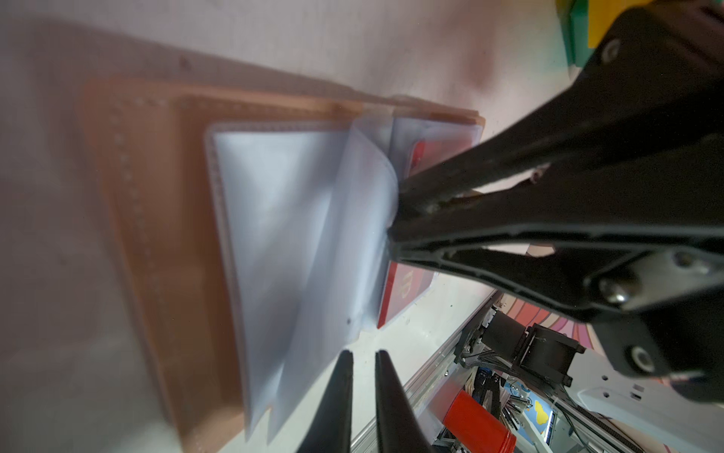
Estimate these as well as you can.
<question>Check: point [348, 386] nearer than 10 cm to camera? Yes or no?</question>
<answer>yes</answer>
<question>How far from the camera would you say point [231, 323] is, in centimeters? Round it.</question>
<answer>Close to 7 cm.</answer>
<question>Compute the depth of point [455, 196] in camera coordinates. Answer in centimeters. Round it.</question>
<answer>8 cm from the camera.</answer>
